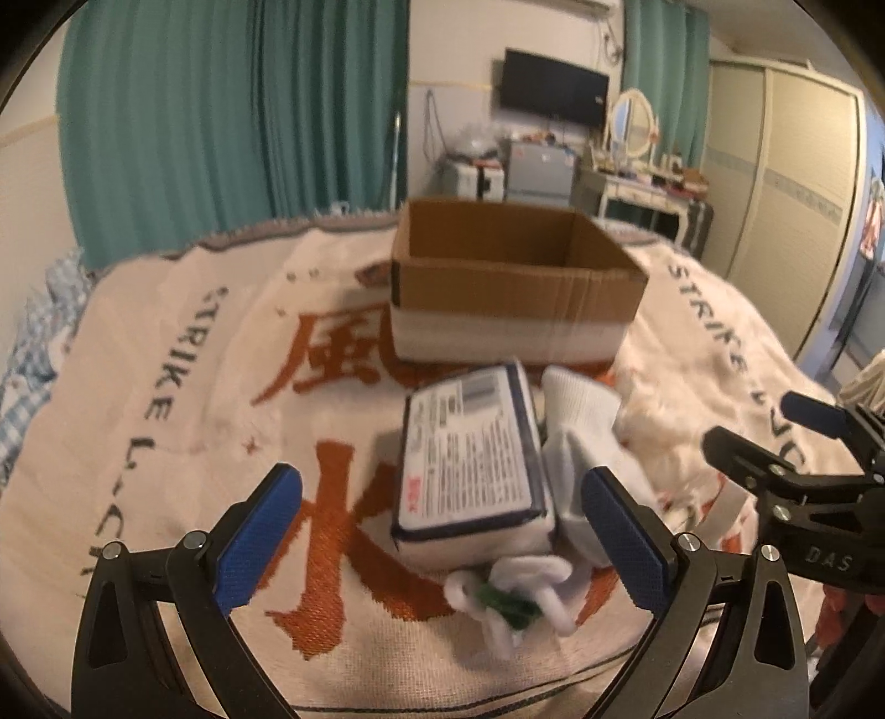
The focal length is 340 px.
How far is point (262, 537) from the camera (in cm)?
7.8
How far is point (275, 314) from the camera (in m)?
0.37
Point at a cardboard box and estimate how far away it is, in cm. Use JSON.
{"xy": [487, 283], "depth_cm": 23.7}
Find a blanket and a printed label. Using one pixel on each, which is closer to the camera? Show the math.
Blanket: at (210, 368), depth ≈ 31.7 cm
Printed label: at (462, 463), depth ≈ 17.0 cm
Comparison: 17.0 < 31.7
Answer: printed label
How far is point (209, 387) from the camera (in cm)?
29.9
